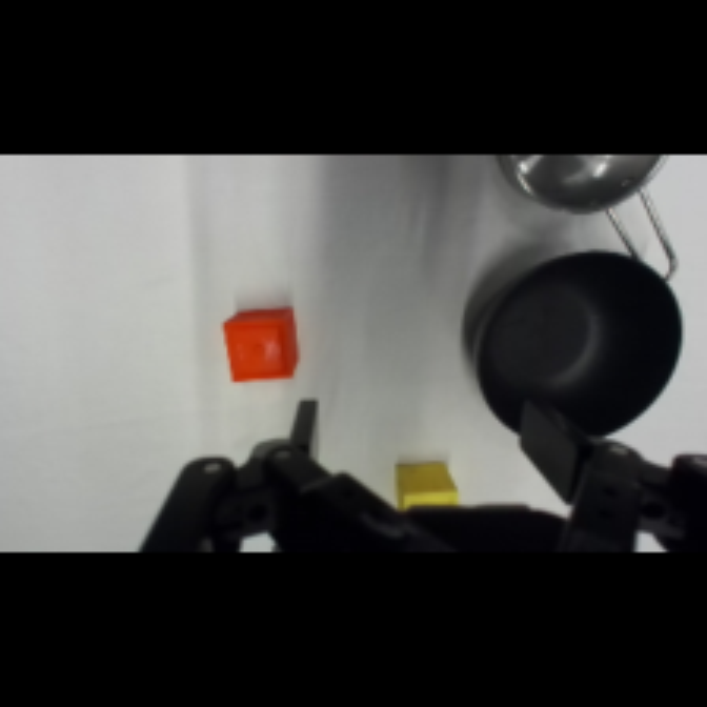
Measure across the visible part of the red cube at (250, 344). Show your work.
Real span ≈ 6.0 cm
Endpoints: (225, 344), (295, 344)
Span in the image = 295 - 225 = 70 px
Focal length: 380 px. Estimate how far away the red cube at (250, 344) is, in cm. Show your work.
Distance from the camera = focal length · real span / span in the image = 380 · 6.0 / 70 = 32.6 cm
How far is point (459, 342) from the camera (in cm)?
38.9
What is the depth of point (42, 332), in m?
0.379
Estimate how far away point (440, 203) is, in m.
0.351
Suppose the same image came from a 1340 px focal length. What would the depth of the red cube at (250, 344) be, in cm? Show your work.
Distance from the camera = focal length · real span / span in the image = 1340 · 6.0 / 70 = 114.9 cm
